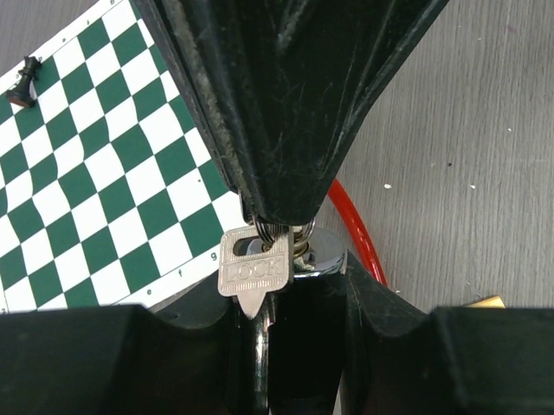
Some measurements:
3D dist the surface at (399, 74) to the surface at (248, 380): 11 in.
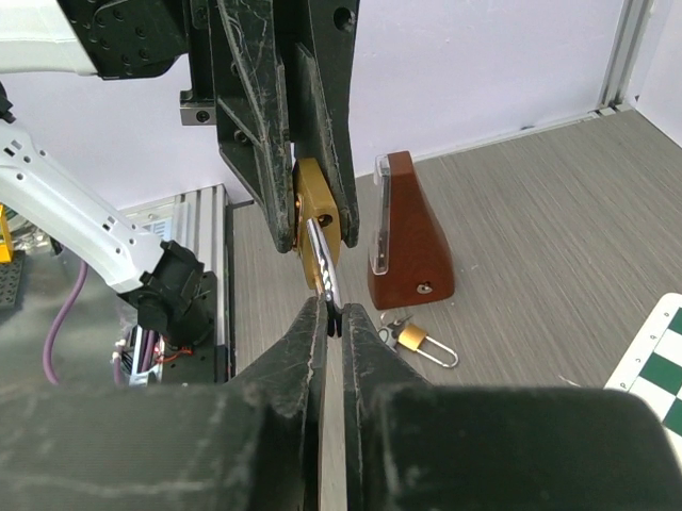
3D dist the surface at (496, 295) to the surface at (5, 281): 30 in.
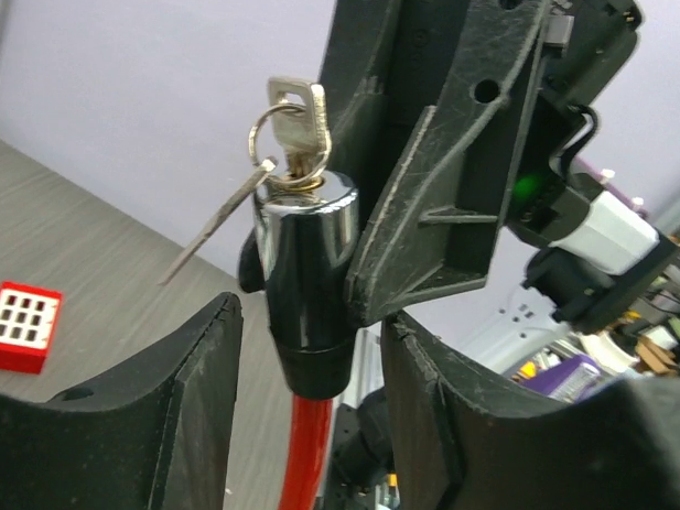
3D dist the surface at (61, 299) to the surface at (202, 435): 21 in.
